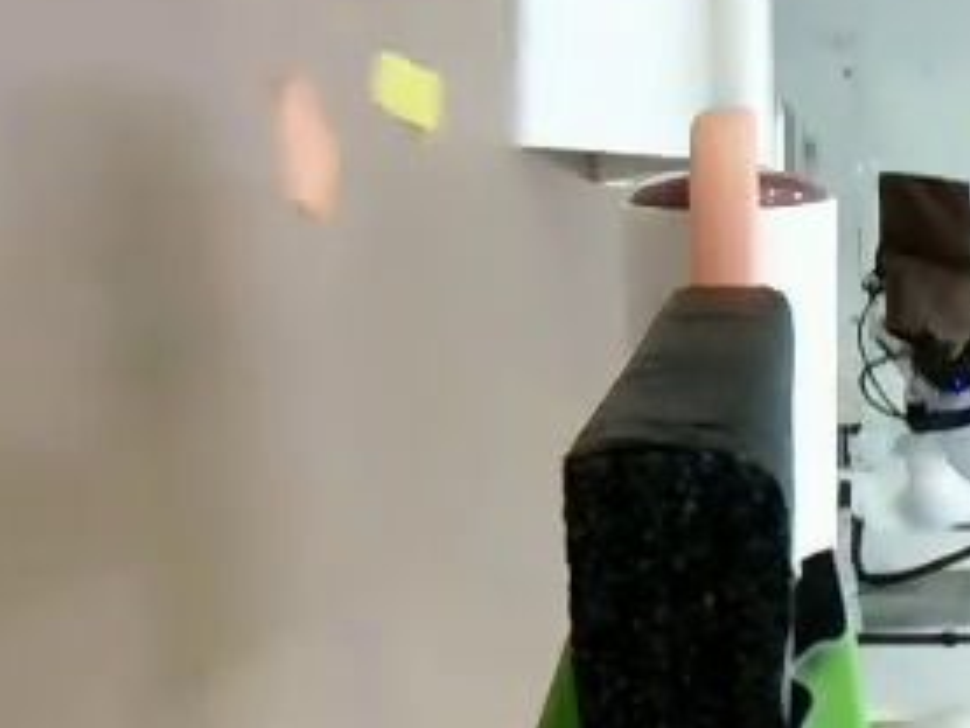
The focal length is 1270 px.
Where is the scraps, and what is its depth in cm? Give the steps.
Pixel: (309, 141)
Edge pixels: (306, 78), (306, 215)
Size in the image = 215 - 78 = 137 px
Actual size ≈ 3.5 cm
Depth = focal length · actual size / size in the image = 1270 · 3.5 / 137 = 32.4 cm
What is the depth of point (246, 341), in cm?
28.2
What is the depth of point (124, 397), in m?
0.24
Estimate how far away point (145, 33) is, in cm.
24.5
